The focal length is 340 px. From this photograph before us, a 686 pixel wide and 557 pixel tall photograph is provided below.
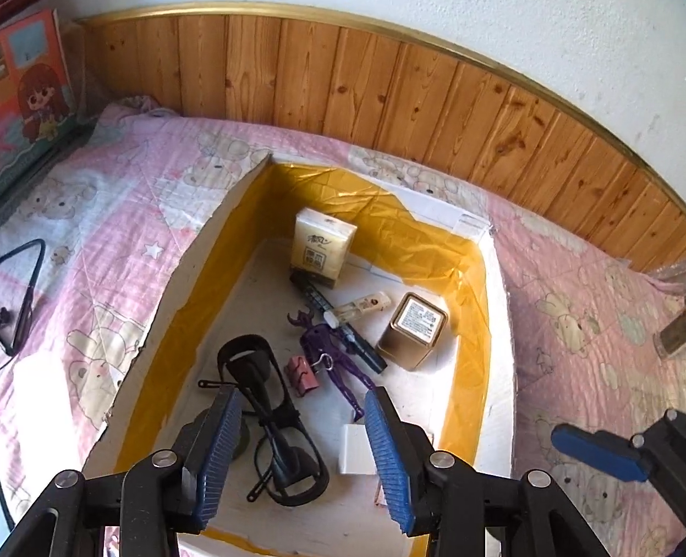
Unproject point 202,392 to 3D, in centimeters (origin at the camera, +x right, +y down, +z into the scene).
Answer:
(-11.9, 9.7, 26.1)

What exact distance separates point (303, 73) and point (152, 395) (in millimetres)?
505

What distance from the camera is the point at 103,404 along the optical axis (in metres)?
0.23

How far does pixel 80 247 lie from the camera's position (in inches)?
12.60

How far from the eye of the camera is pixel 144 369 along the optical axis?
175mm

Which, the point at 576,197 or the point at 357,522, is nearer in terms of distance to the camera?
the point at 357,522

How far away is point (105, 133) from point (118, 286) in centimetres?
37.0

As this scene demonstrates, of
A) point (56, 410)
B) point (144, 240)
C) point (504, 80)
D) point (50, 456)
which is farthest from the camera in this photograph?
point (504, 80)

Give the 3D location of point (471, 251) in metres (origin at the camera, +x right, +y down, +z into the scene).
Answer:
(0.130, -0.029, 0.325)

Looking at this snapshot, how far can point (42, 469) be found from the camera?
6.65 inches

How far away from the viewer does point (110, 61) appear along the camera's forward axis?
442mm

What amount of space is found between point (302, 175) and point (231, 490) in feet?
0.93

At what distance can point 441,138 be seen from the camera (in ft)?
1.74

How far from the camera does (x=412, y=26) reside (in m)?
0.40

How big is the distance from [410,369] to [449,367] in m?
0.04

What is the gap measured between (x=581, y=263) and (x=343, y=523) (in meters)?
0.60

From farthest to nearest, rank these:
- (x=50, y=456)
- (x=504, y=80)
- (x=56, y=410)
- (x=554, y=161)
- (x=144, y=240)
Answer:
1. (x=554, y=161)
2. (x=504, y=80)
3. (x=144, y=240)
4. (x=56, y=410)
5. (x=50, y=456)

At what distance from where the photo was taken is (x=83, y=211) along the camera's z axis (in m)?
0.35

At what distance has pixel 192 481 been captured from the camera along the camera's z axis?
0.207ft

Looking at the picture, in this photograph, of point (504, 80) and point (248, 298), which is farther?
point (504, 80)

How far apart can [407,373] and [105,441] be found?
266 mm

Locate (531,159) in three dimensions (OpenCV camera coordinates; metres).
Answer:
(0.340, -0.215, 0.516)

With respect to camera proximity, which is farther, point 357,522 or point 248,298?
point 248,298
